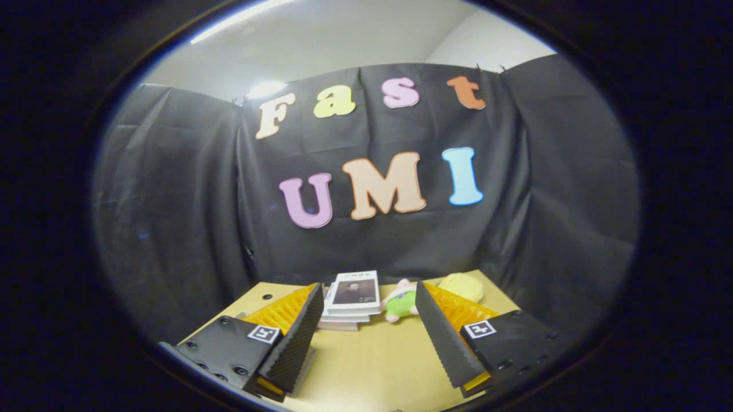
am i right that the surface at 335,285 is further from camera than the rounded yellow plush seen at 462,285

yes

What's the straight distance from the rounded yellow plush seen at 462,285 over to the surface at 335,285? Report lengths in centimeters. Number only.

46.1

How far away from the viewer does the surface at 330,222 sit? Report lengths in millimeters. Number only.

956

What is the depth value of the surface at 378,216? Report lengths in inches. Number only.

36.3

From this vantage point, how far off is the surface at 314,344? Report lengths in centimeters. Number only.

43.3

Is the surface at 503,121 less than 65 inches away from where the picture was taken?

yes

